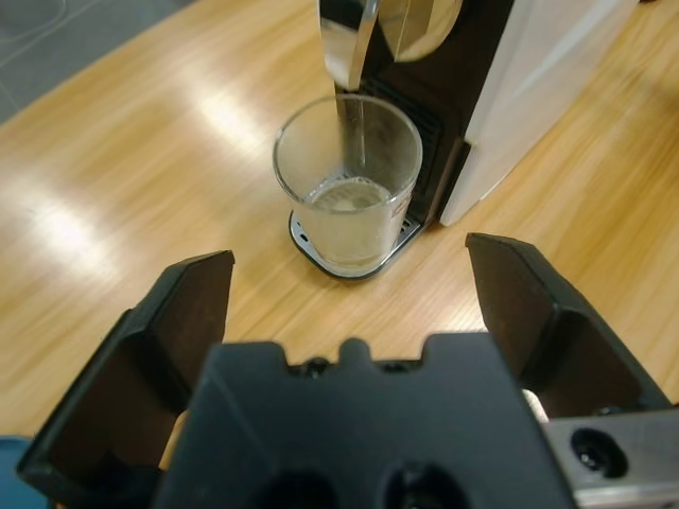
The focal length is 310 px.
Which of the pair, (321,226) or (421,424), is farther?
(321,226)

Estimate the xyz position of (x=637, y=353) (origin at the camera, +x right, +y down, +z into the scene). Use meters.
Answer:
(0.202, 0.055, 0.215)

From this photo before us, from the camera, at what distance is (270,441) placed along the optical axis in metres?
0.045

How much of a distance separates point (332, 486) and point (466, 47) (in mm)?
141

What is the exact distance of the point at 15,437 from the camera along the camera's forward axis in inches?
7.83

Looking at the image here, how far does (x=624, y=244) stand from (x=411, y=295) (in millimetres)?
174

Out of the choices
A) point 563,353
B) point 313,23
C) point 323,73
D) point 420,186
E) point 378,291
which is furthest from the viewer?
point 313,23

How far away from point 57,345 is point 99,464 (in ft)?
0.780

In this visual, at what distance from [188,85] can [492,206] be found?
1.065 feet

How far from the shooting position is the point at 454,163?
0.572 ft

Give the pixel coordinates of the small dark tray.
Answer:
(306, 243)

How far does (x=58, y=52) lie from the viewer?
1488 millimetres

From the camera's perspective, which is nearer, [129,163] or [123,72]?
[129,163]

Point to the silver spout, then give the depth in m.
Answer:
(349,48), 0.111 m

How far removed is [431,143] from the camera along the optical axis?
6.41 inches

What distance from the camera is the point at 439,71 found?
129 mm

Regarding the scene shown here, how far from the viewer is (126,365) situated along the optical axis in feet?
0.236

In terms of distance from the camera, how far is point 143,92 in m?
0.325

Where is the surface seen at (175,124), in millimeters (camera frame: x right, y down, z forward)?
(-167, -147, 307)
